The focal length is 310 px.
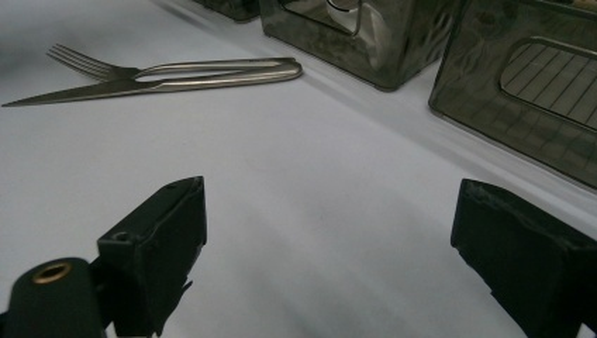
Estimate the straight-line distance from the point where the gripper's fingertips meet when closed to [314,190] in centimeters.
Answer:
5.4

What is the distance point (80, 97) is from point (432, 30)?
0.869 ft

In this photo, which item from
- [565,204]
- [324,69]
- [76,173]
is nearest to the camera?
[565,204]

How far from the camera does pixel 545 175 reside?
0.537ft

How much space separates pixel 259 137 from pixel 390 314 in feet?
0.41

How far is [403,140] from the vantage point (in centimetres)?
18.7

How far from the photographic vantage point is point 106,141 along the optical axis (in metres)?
0.20

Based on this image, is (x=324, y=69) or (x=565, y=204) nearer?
(x=565, y=204)

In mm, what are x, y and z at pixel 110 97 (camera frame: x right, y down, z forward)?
(-145, -56, 235)

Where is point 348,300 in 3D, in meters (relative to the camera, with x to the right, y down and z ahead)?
(0.021, 0.055, 0.128)

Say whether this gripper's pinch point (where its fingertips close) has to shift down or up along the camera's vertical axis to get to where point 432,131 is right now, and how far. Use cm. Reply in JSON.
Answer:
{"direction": "up", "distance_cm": 3.2}

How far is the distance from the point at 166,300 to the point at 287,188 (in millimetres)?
106

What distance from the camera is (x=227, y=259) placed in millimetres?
143

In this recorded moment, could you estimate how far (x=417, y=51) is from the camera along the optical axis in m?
0.21

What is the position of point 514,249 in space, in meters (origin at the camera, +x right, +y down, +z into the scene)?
(0.053, 0.019, 0.074)

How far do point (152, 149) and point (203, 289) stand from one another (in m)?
0.10

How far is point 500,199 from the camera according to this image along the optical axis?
79mm

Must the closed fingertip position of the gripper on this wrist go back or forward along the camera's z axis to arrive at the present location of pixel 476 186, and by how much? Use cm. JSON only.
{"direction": "back", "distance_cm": 2.5}

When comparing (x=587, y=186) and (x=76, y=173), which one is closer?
(x=587, y=186)

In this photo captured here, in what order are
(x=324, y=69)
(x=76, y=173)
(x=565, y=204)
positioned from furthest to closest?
1. (x=324, y=69)
2. (x=76, y=173)
3. (x=565, y=204)

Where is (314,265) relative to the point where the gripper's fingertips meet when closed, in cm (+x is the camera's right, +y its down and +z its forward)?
(-0.1, 3.5, 2.7)

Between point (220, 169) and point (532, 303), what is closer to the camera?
point (532, 303)

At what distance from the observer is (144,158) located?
19.0 centimetres

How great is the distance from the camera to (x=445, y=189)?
16.1 cm

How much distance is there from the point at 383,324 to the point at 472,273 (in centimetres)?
4.6

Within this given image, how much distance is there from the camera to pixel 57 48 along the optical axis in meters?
0.29

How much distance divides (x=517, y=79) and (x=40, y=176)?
323 mm
